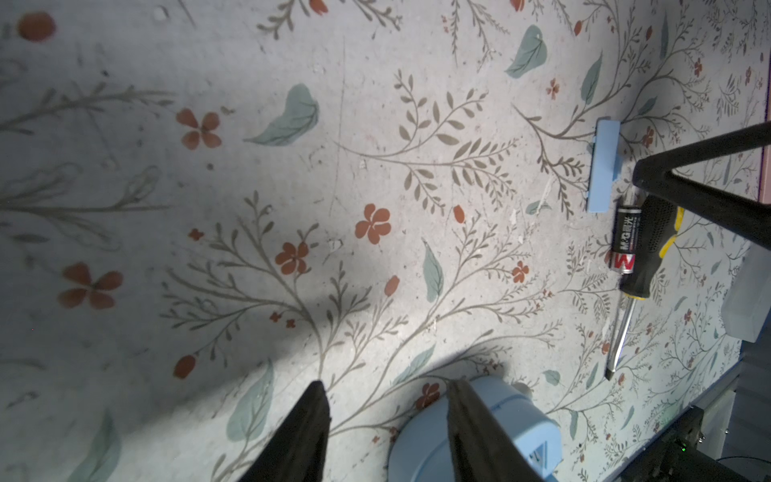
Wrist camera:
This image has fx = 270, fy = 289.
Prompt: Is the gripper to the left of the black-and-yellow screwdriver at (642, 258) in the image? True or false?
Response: True.

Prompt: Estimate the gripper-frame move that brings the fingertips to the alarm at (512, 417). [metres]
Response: right by 0.062, down by 0.043, forward by 0.019

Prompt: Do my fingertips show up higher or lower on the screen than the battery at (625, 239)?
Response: Lower.

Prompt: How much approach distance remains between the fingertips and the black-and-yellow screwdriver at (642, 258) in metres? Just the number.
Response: 0.116

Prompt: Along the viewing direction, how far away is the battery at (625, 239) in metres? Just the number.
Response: 0.198

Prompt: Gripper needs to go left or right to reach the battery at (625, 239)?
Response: right

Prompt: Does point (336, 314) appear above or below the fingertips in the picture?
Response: Above.

